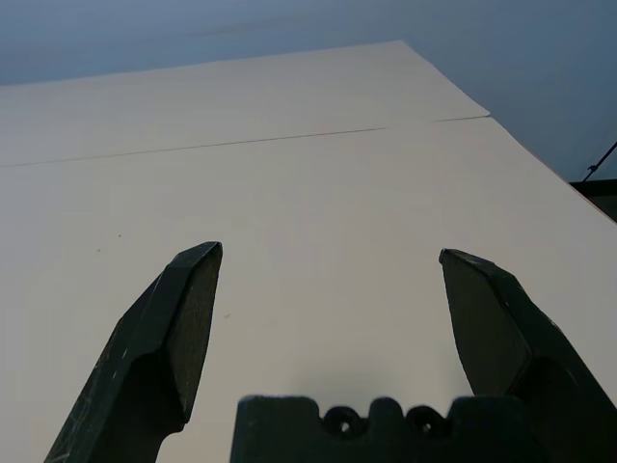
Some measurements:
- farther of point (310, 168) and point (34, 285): point (310, 168)
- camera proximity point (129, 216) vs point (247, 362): point (247, 362)
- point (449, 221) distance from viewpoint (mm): 288
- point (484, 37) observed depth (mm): 785
